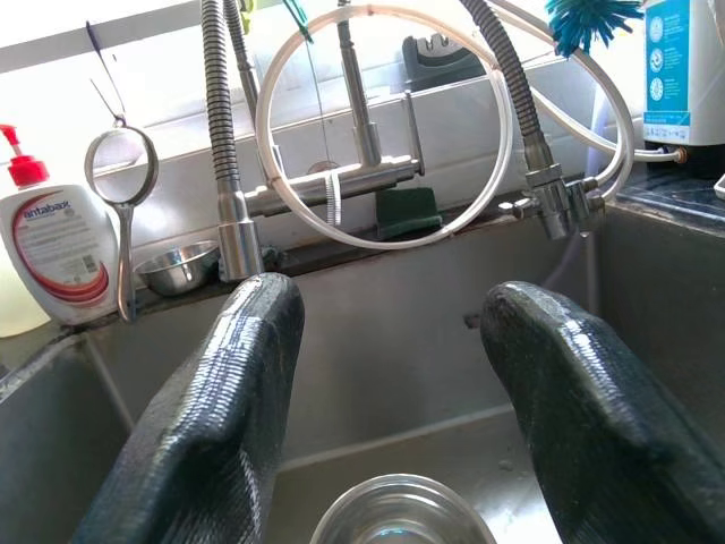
distance the point at <184, 272> to the pump bottle at <51, 265>: 12.0 cm
distance from camera to the point at <90, 364>: 44.3 cm
depth of the pump bottle at <51, 265>: 42.6 cm
the point at <300, 251> camera depth: 47.4 cm
depth of the point at <193, 317>: 45.0 cm
range the point at <184, 180> to the point at <90, 364>: 20.5 cm
